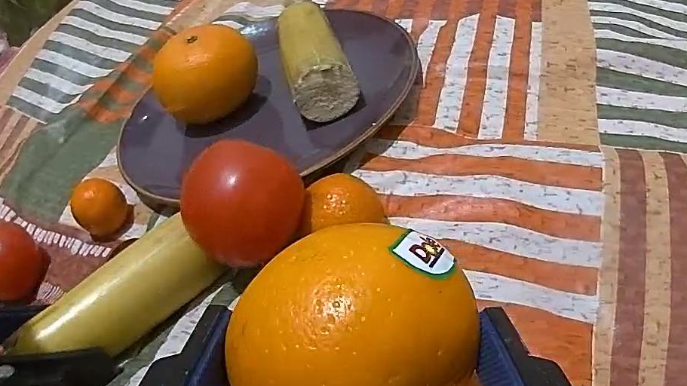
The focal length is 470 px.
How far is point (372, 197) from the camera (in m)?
0.184
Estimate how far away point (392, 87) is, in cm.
25.0
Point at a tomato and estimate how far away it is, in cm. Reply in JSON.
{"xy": [241, 191], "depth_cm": 15.9}
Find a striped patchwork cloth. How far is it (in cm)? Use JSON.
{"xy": [614, 143], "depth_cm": 20.8}
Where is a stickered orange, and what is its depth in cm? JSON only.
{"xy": [354, 334], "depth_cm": 9.1}
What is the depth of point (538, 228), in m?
0.183
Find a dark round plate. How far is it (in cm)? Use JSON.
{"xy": [157, 147], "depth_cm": 27.3}
